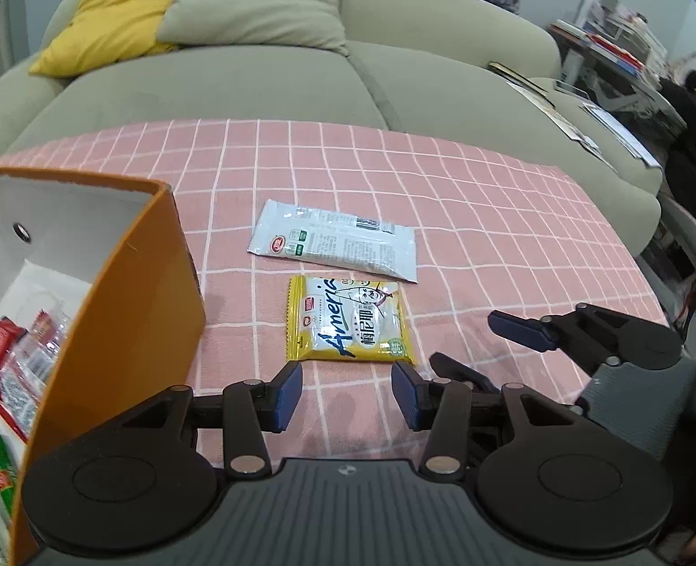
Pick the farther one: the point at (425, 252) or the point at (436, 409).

the point at (425, 252)

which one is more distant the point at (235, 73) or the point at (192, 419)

the point at (235, 73)

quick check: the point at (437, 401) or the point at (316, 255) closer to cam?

the point at (437, 401)

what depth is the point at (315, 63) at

55.8 cm

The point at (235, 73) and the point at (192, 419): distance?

57.4 cm

